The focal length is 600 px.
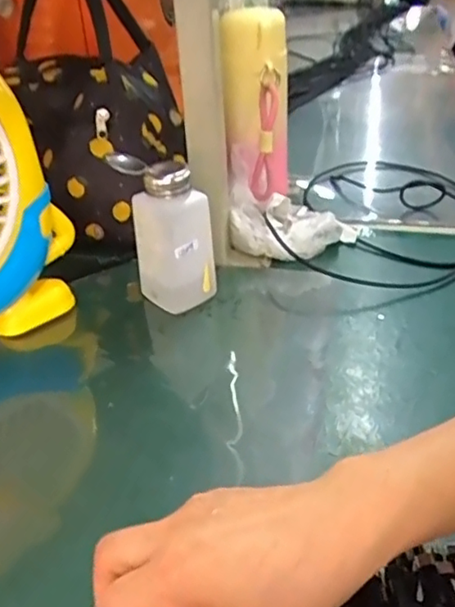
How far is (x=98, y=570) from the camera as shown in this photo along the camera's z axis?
287 millimetres

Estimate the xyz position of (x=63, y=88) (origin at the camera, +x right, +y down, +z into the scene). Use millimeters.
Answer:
(-161, -210, 589)

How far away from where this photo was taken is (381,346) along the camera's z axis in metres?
0.48

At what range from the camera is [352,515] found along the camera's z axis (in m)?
0.26

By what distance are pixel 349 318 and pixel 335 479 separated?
0.849 ft

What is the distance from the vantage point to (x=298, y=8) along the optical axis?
242.0 cm

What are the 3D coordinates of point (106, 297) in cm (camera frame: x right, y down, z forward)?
(-13.2, -0.6, 65.4)

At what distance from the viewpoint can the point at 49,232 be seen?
52.8 centimetres

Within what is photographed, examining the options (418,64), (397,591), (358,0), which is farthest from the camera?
(358,0)

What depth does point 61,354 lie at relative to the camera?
22.29 inches

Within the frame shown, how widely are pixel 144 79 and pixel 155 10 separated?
72 millimetres

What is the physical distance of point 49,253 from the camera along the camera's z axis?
533 mm

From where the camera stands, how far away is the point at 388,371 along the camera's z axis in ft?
1.50

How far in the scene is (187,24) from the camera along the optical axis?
1.620 feet

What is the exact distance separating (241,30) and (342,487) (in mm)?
460

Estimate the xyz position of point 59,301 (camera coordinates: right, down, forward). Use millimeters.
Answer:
(-153, -1, 543)

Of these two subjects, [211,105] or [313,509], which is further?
[211,105]

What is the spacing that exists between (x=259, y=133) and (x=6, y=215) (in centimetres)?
27.0

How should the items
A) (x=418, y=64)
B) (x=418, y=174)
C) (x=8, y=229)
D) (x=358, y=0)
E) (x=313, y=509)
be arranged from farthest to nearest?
(x=358, y=0) → (x=418, y=64) → (x=418, y=174) → (x=8, y=229) → (x=313, y=509)

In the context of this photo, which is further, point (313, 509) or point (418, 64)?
point (418, 64)

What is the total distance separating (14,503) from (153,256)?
12.52 inches

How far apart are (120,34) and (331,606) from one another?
2.044ft

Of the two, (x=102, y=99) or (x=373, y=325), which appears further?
(x=102, y=99)
